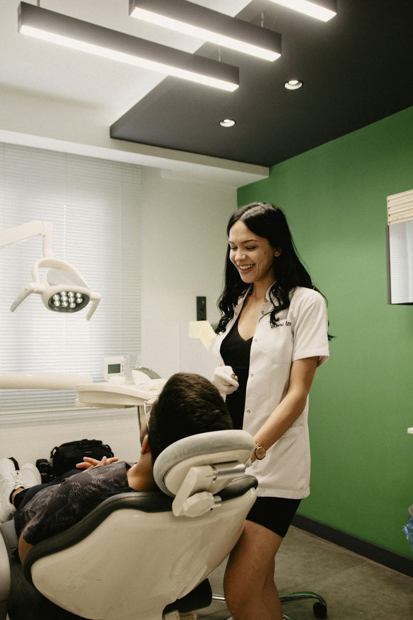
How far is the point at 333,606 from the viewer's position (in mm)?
2301

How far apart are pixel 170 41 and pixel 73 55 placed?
1.73 ft

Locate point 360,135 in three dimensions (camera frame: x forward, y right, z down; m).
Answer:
(2.99, 0.91, -1.03)

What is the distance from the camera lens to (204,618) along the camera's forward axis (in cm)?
222

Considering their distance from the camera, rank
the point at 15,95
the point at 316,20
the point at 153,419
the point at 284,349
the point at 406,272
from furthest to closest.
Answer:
the point at 15,95, the point at 406,272, the point at 316,20, the point at 284,349, the point at 153,419

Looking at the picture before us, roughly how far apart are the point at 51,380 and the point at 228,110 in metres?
1.73

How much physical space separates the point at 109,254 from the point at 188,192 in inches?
33.7

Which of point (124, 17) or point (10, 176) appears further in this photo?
point (10, 176)

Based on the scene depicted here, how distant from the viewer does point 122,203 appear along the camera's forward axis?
3.65 m

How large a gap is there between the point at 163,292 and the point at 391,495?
2.05 m

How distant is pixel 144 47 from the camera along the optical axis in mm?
2051

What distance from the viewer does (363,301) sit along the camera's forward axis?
2943mm

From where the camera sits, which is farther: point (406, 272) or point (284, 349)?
point (406, 272)

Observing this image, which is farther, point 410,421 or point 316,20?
point 410,421

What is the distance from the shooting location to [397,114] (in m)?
2.77

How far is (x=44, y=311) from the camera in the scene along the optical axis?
11.0 ft

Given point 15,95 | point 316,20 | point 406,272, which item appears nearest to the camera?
point 316,20

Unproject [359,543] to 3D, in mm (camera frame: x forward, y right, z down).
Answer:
(2873, 866, 1316)

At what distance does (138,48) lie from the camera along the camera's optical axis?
6.66ft

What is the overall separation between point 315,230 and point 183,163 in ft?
3.33

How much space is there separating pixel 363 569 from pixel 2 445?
2.21m

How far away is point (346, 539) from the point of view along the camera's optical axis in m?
2.96

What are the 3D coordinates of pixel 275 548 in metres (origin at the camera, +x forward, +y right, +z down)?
(1.43, 0.19, 0.67)
